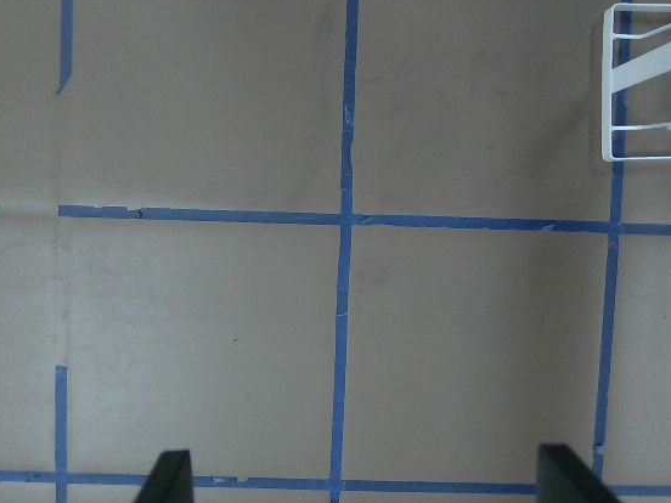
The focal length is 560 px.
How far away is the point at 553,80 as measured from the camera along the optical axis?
1.601 feet

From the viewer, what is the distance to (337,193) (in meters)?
0.486

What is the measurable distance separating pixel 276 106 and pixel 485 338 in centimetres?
27.2

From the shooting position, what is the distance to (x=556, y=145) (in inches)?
19.36

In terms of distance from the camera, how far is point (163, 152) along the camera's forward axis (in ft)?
1.568

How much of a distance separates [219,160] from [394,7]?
0.198 m

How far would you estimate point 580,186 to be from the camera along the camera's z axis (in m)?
0.495

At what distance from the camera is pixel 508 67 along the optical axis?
1.594 ft

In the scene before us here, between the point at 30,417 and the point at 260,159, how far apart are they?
0.304m

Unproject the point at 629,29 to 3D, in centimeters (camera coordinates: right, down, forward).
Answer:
(25.3, -19.1, 48.8)

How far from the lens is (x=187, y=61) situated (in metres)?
0.474

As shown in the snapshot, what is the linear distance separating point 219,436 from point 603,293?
0.363 metres

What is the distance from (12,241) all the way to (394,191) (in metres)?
0.332

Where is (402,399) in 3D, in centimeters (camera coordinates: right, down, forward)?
(6.0, 13.1, 50.0)

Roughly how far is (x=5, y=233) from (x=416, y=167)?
35.9 cm

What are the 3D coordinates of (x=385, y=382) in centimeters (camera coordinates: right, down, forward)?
(4.5, 11.6, 49.9)

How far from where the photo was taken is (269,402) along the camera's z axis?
0.496 metres

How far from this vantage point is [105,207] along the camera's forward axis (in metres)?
0.479
